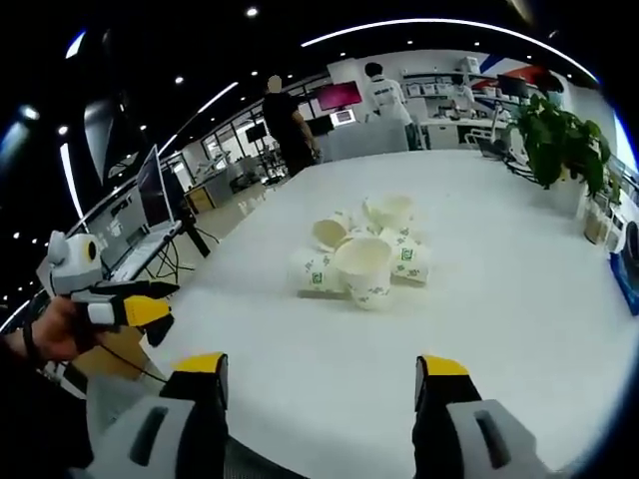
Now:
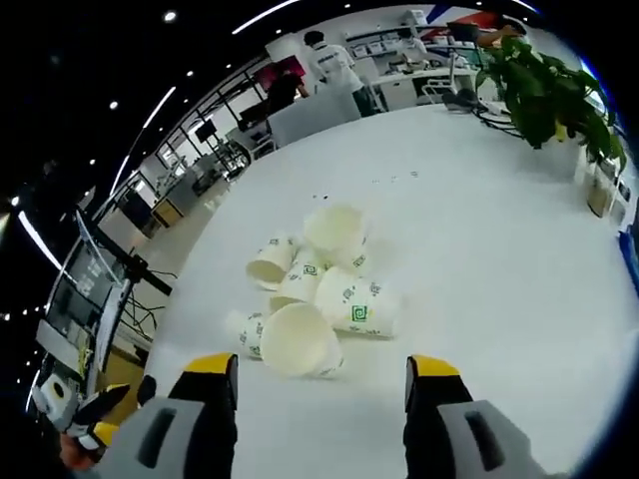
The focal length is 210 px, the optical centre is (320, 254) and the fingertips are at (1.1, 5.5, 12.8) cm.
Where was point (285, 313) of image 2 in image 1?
[359, 240]
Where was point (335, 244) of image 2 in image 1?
[391, 211]
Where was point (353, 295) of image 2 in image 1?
[404, 242]
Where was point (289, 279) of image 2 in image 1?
[353, 232]
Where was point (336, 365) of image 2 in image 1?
[385, 291]
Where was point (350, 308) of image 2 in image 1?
[401, 250]
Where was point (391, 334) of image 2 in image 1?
[426, 281]
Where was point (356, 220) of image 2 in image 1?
[407, 204]
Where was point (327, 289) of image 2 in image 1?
[386, 237]
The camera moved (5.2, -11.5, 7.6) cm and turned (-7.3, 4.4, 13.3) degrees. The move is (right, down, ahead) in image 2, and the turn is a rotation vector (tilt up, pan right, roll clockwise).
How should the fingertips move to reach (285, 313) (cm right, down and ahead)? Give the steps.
Same point in image 1: (359, 240)
Lens distortion: small
Without the rotation = (359, 240) rotated by (7.3, -4.4, -13.3) degrees = (336, 206)
Shift in y = 206 - 313 = -107 px
Pixels from centre = 206 - 254 = -48 px
Depth = (focal length × move down - pixels from centre × move ahead) / shift = (210 × (-11.5) - (-48) × 7.6) / (-107) = (-2415 - (-364.8)) / (-107) = -2050.2 / (-107) = 19.2 cm
Right of the camera ≈ -3.4 cm
Down from the camera ≈ 5.7 cm
Offset = (right, down, depth) - fingertips = (-3.4, 5.7, 19.2) - (1.1, 5.5, 12.8) = (-4.5, 0.2, 6.4) cm
Between the fingers? no
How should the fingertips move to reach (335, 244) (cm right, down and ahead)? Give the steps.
Same point in image 1: (391, 211)
Lens distortion: small
Without the rotation = (391, 211) rotated by (7.3, -4.4, -13.3) degrees = (361, 170)
Shift in y = 170 - 244 = -74 px
Pixels from centre = 170 - 254 = -84 px
Depth = (focal length × move down - pixels from centre × move ahead) / shift = (210 × (-11.5) - (-84) × 7.6) / (-74) = (-2415 - (-638.4)) / (-74) = -1776.6 / (-74) = 24.0 cm
Right of the camera = (x - centre x) × depth / focal length = (335 - 320) × 24.0 / 210 = 1.7 cm
Down from the camera = (y - centre y) × depth / focal length = (244 - 254) × 24.0 / 210 = -1.1 cm
Offset = (right, down, depth) - fingertips = (1.7, -1.1, 24.0) - (1.1, 5.5, 12.8) = (0.6, -6.6, 11.2) cm
Between the fingers? no
